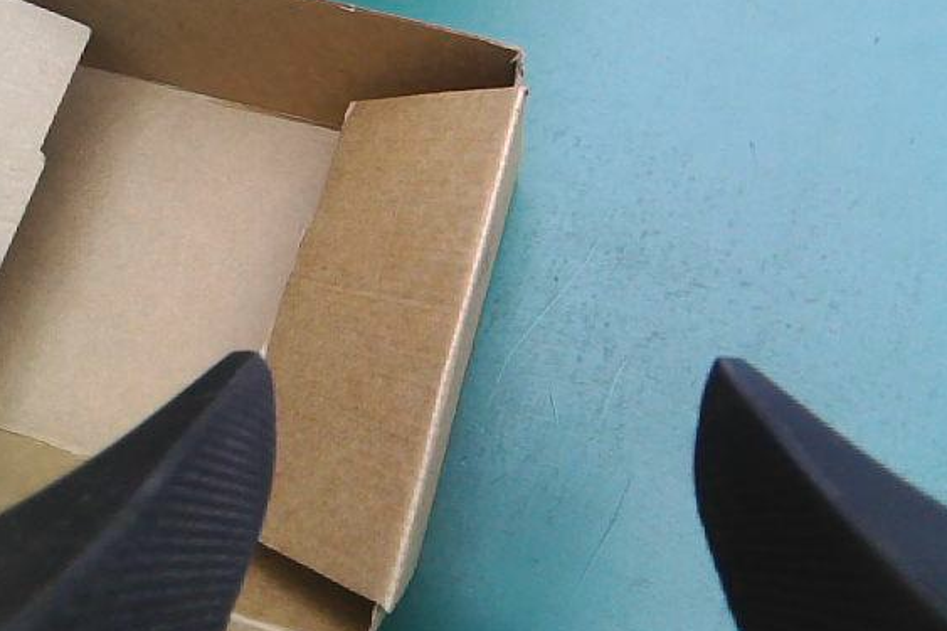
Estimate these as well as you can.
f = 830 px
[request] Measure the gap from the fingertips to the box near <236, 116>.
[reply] 0.334 meters
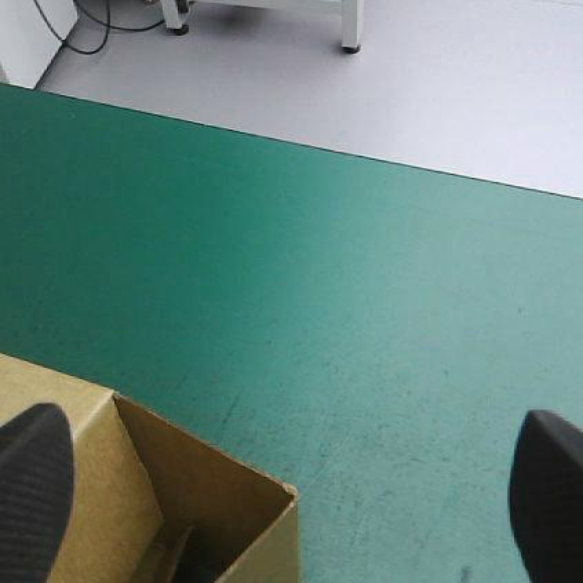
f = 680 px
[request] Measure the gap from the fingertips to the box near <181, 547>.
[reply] 0.349 meters
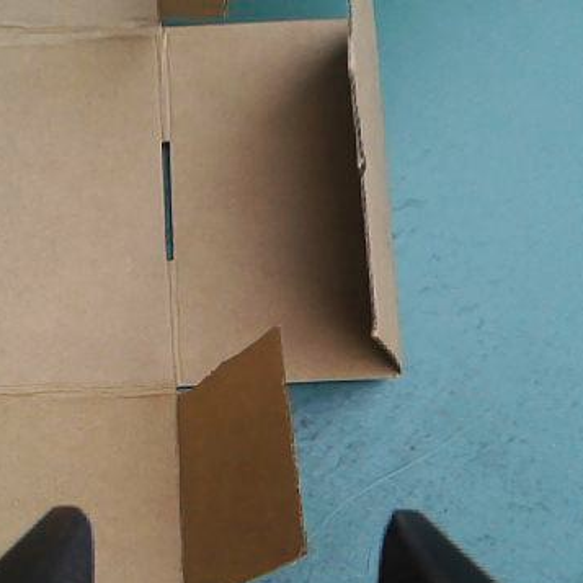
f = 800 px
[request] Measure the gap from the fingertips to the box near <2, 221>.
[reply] 0.291 meters
